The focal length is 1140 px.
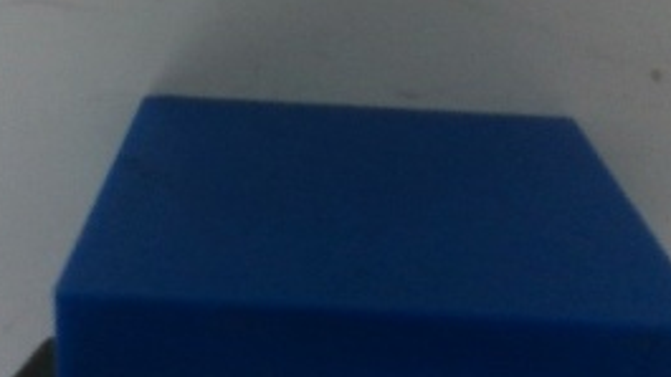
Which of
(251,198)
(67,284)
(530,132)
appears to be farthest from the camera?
(530,132)

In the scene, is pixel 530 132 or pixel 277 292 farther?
pixel 530 132

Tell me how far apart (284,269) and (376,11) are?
5.2 cm

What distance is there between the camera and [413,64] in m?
0.144

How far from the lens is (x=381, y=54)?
0.471ft

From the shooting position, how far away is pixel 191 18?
0.141 m

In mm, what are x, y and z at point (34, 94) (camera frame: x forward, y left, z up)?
(144, 38, 12)

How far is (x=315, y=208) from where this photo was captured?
113 mm

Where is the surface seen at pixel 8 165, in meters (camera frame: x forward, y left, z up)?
(0.148, 0.043, 0.003)

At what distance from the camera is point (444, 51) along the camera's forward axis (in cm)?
14.4

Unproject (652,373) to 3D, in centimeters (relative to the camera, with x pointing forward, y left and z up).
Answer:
(9.6, -2.6, -1.5)

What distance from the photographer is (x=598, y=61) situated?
0.145 m

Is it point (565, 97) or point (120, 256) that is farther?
point (565, 97)

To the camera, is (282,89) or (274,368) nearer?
(274,368)

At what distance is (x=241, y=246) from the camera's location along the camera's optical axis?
4.06 inches

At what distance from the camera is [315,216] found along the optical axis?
11.1cm

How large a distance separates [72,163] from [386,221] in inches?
2.13

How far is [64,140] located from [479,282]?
68 mm

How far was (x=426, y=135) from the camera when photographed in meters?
0.138

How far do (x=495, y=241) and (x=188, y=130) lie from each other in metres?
0.041

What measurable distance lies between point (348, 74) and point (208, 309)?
58 mm

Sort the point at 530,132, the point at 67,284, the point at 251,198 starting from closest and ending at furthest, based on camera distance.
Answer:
the point at 67,284 → the point at 251,198 → the point at 530,132

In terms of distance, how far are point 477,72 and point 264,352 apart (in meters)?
0.063
